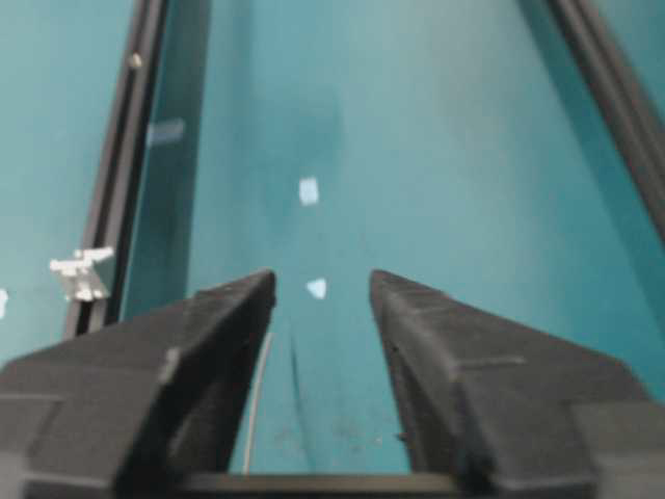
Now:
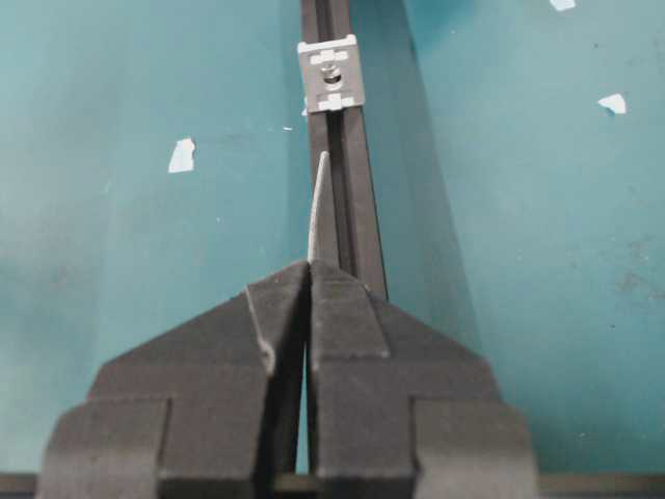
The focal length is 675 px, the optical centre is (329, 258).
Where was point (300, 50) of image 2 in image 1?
[53, 267]
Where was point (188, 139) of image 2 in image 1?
[2, 290]
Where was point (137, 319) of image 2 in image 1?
out of view
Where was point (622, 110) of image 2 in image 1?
[321, 295]
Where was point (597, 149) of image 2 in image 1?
[294, 326]
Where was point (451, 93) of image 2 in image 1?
[206, 267]
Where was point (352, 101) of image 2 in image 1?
[100, 295]
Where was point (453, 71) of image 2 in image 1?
[213, 248]
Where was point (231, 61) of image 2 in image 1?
[51, 223]
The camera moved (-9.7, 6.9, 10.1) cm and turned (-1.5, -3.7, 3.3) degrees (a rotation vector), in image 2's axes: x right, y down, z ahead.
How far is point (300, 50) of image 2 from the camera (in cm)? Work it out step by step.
Same point in image 1: (53, 267)
Lens distortion: small
Without the rotation = (53, 267) rotated by (1.5, 3.7, -3.3) degrees = (103, 264)
Disparity in y = 264 - 50 = 214 px
Pixels from centre = 264 - 258 = 6 px
Depth = (focal length * move down - pixels from centre * move ahead) / disparity = (675 * 6.9 - 6 * 10.1) / 214 = (4657.5 - 60.6) / 214 = 4596.9 / 214 = 21.5 cm
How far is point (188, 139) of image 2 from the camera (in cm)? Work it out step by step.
Same point in image 1: (2, 290)
Lens distortion: small
Without the rotation = (2, 290) rotated by (1.5, 3.7, -3.3) degrees = (56, 289)
Disparity in y = 289 - 139 = 150 px
Pixels from centre = 289 - 258 = 31 px
Depth = (focal length * move down - pixels from centre * move ahead) / disparity = (675 * 6.9 - 31 * 10.1) / 150 = (4657.5 - 313.1) / 150 = 4344.4 / 150 = 29.0 cm
